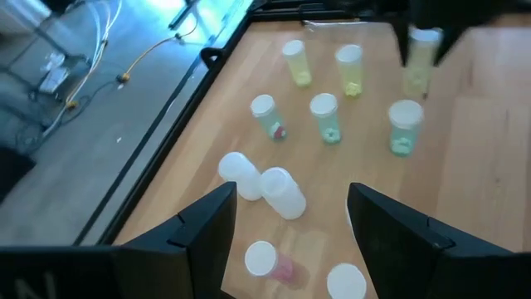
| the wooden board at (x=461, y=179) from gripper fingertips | 38.0 centimetres |
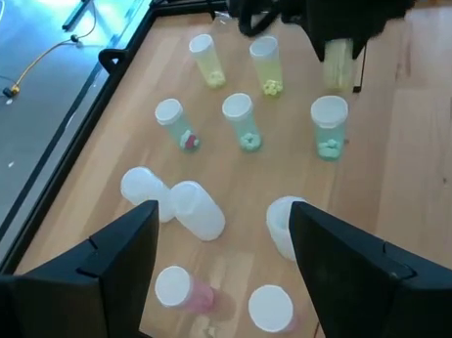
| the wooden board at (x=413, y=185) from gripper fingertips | 37.7 centimetres |
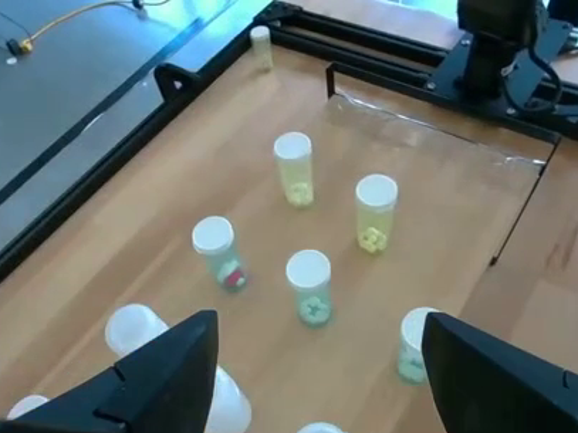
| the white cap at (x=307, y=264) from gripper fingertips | 16.6 centimetres |
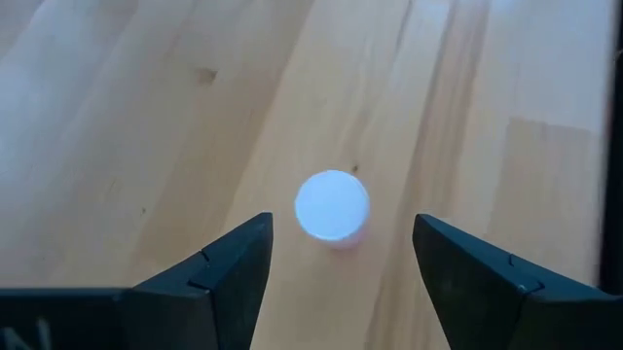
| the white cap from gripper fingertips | 1.2 centimetres |
